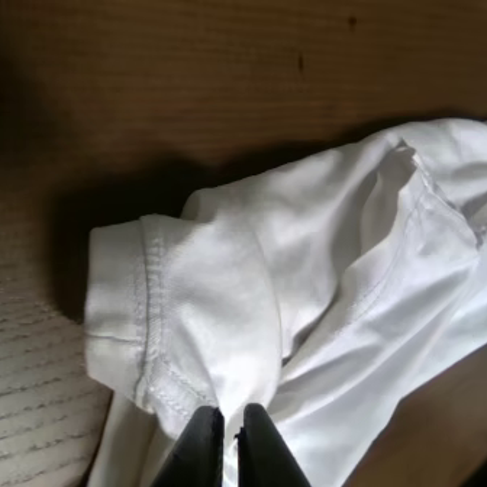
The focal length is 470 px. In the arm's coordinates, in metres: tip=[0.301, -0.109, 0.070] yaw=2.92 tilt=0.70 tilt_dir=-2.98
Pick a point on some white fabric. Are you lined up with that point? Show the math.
White fabric: pixel (338, 270)
Spot straight below the gripper: (116, 354)
Offset right in the image ≈ 0.103 m
Offset up in the image ≈ 0.009 m
Image right, in the arm's axes = (cos(yaw), sin(yaw)) = (cos(2.92), sin(2.92)) = (-0.976, 0.220)
Image up, in the arm's axes = (-sin(yaw), cos(yaw)) = (-0.220, -0.976)
Move = offset right · image right + offset up · image up = 0.103 · (-0.976, 0.220) + 0.009 · (-0.220, -0.976) = (-0.103, 0.014) m
Goal = tip + move = (0.301, -0.109) + (-0.103, 0.014) = (0.198, -0.095) m
Distance to move = √((-0.103)² + 0.014²) = 0.104 m
Lined up (within 0.02 m)? 0.104 ≥ 0.02, so no
